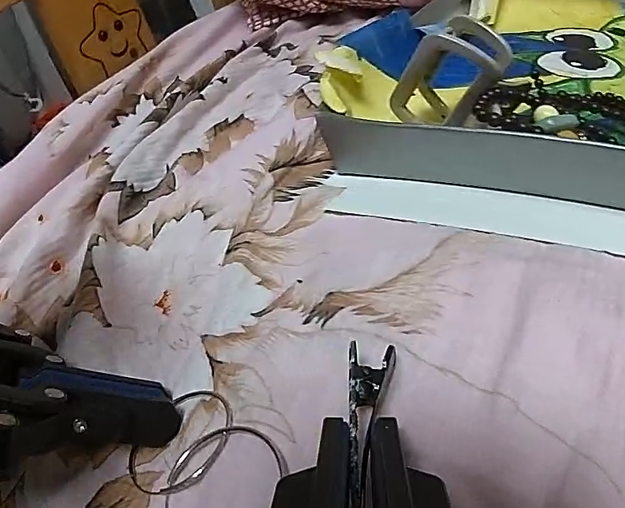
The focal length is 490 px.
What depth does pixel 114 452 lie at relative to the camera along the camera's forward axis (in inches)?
6.20

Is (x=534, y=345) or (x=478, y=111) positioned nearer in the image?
(x=534, y=345)

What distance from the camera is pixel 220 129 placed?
322mm

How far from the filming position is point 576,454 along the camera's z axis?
10.5 centimetres

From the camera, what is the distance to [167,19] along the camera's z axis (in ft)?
4.872

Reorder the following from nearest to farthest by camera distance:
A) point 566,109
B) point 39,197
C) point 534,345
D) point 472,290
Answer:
point 534,345
point 472,290
point 566,109
point 39,197

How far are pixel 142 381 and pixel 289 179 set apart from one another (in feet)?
0.416

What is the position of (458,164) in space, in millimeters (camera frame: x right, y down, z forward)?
(60, -39, 198)

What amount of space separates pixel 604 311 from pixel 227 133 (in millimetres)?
256

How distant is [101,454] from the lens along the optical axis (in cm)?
15.8

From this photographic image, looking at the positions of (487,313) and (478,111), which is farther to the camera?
(478,111)

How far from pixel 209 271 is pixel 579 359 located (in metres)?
0.157

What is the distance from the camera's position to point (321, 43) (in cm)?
40.7

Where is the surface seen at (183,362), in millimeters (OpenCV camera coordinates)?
(-50, 41, 182)

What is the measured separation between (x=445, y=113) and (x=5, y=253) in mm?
295

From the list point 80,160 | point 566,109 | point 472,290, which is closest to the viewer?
point 472,290

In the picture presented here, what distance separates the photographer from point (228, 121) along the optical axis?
0.327m

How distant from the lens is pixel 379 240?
0.196 m

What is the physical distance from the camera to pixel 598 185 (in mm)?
163

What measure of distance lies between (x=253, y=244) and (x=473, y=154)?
0.103 metres

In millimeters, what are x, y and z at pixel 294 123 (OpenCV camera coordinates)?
(-11, -75, 275)

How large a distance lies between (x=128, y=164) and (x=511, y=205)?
23.4 centimetres

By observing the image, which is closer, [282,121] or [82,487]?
[82,487]
